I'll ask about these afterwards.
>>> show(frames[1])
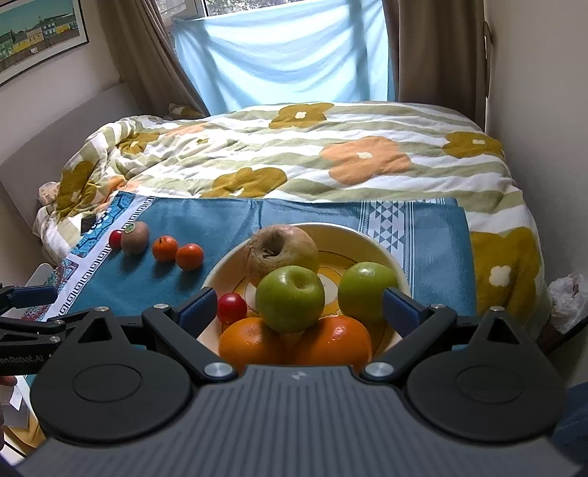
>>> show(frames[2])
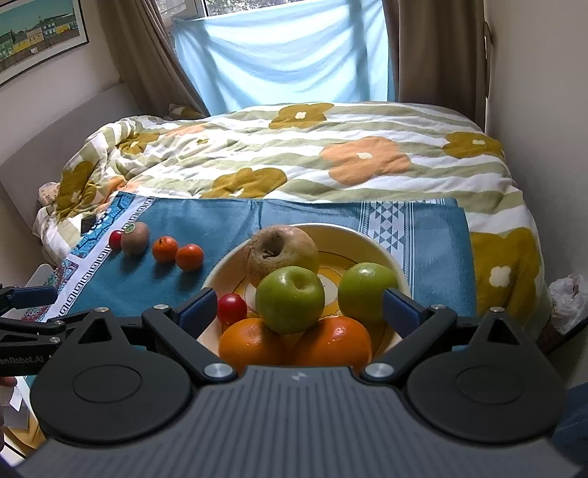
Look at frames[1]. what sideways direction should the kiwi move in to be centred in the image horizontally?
Right.

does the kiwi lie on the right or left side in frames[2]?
Left.

